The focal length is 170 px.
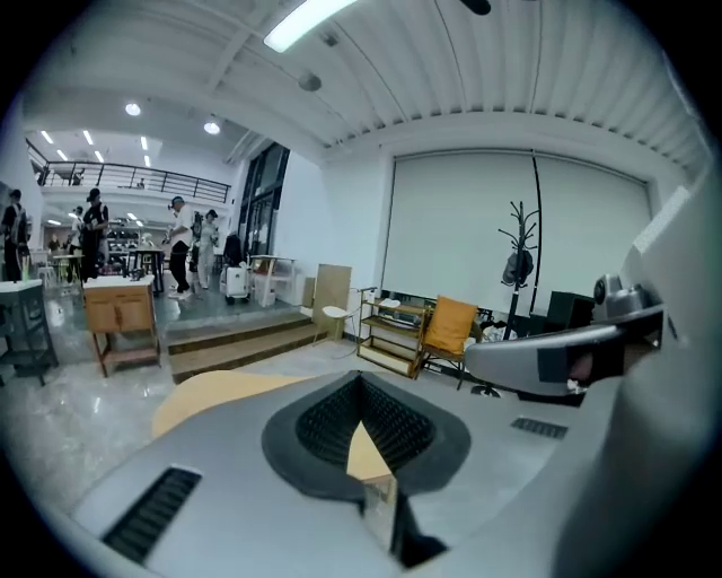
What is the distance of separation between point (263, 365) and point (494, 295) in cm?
246.9

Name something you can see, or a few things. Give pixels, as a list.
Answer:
- people (182,243)

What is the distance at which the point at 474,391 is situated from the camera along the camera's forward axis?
1318mm

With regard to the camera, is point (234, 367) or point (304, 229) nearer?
point (234, 367)

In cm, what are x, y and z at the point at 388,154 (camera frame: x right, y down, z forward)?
(38.7, -184.2, 195.9)

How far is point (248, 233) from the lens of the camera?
171.77 inches

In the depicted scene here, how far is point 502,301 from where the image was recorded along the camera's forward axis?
1484 mm

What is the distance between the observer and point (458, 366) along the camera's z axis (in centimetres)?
154.7

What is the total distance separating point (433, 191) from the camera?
1.83 metres

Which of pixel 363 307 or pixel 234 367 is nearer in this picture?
pixel 234 367

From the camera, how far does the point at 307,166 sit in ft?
9.05

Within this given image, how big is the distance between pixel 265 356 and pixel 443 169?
2.97 metres

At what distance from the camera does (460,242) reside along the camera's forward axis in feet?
5.61

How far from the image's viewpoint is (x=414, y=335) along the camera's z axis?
61.23 inches

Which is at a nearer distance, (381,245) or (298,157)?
(381,245)

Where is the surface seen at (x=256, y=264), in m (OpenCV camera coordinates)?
(-2.020, -0.471, 3.018)

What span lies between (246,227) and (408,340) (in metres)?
5.13

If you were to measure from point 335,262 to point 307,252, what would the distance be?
66.9 cm
